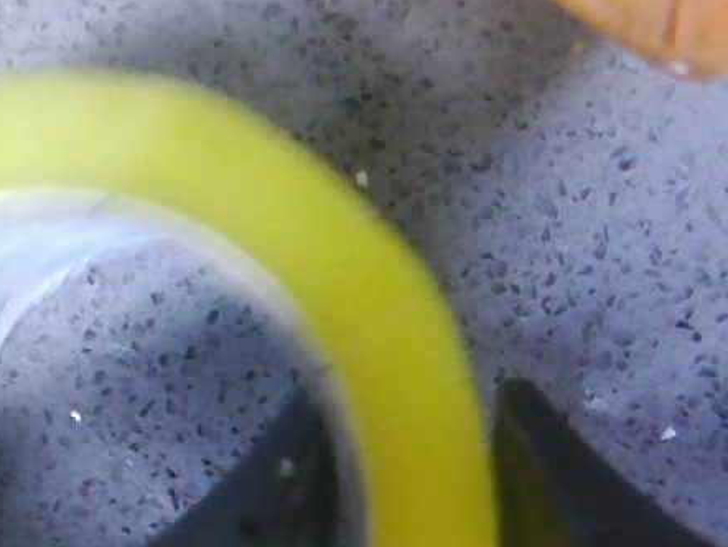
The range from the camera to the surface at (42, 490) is 15 cm.
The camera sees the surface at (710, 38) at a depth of 8 cm.
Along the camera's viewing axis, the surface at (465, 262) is 14 cm out.
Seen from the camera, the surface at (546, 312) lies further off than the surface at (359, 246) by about 4 cm.
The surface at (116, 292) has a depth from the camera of 15 cm.
